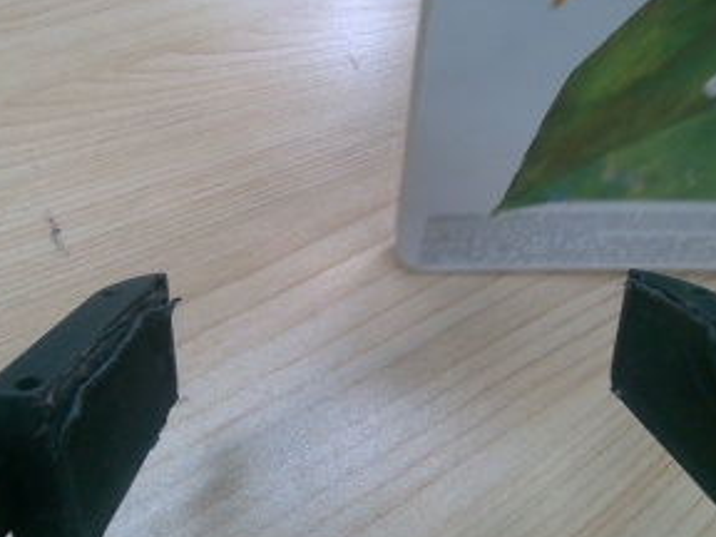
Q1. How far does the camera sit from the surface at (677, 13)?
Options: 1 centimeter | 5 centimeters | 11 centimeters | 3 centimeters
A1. 11 centimeters

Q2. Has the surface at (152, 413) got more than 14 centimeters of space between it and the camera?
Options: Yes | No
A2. No

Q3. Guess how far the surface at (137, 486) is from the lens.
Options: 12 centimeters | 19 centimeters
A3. 12 centimeters

